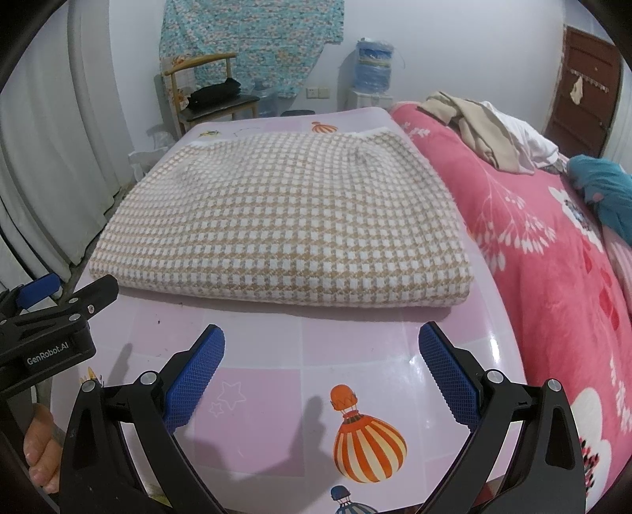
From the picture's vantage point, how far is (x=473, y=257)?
256mm

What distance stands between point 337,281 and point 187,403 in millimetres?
154

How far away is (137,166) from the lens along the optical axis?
1.115 m

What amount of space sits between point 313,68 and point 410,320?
1.856 meters

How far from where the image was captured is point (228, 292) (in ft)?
0.695

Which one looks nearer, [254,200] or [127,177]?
[254,200]

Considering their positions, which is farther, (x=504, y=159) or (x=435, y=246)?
(x=504, y=159)

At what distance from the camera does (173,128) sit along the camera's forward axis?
1.432 metres

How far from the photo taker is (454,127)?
0.484 meters

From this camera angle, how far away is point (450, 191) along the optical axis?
35.2 centimetres

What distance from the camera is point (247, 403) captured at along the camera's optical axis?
6.82 inches

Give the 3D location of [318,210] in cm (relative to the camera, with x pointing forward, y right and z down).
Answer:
(23.0, -0.3, -4.7)

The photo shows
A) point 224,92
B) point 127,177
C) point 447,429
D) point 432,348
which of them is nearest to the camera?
point 432,348

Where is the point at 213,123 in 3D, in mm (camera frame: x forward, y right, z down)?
(575, -314, -395)

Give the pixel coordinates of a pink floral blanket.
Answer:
(553, 276)

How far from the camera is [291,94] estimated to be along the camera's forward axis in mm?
1466

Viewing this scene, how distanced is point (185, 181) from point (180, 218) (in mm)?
80

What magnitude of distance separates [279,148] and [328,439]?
0.333 meters
